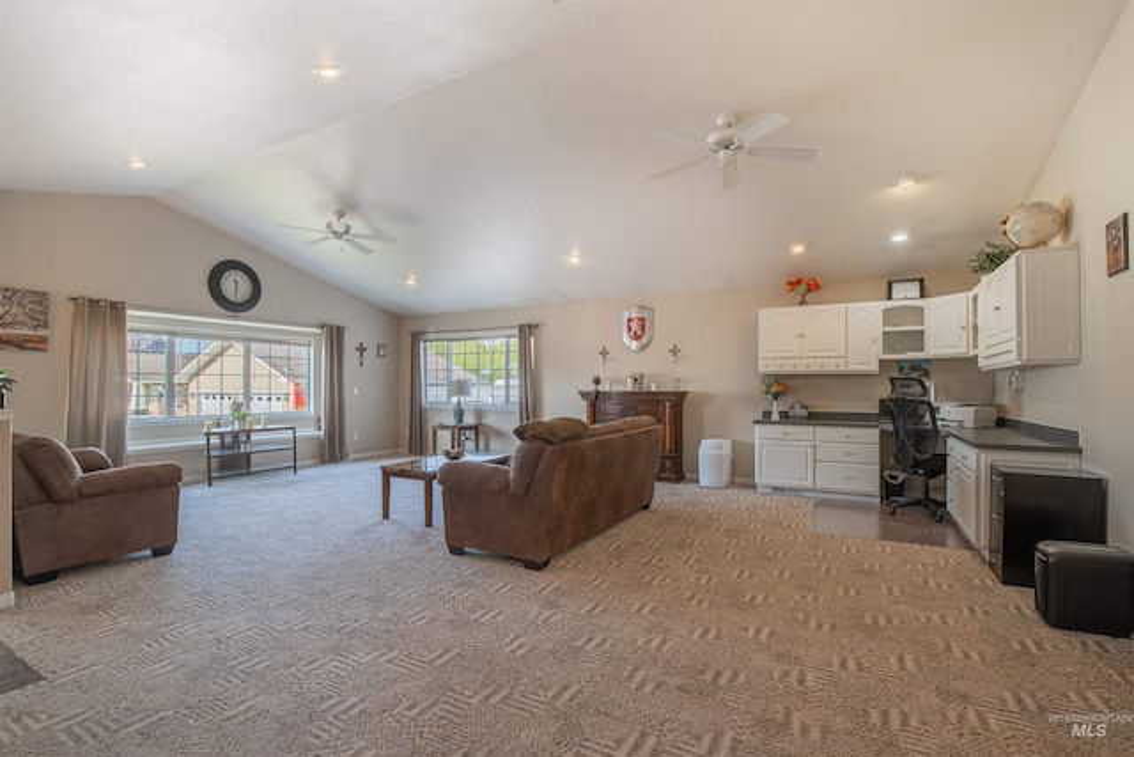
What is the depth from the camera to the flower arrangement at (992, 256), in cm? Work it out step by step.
Edges: (974, 273), (1007, 242)
True size parallel to the image plane ≈ 37.6 cm
Apparent size = sqrt((1007 - 974)^2 + (273 - 242)^2) = 45 px
Focal length ≈ 540 px
Distance = focal length * true size / apparent size = 540 * 37.6 / 45 = 451.2 cm
